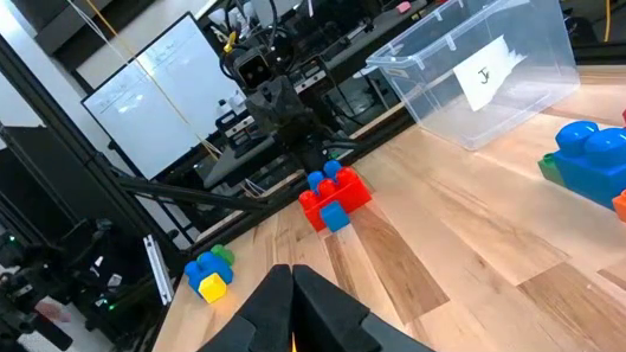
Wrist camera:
left or right from the jaws to the blue block @ (591, 158)	Right
the green block @ (549, 171) lateral side vs the fingertips	Right
TCP advance needed to reach the green block @ (549, 171)	25 centimetres
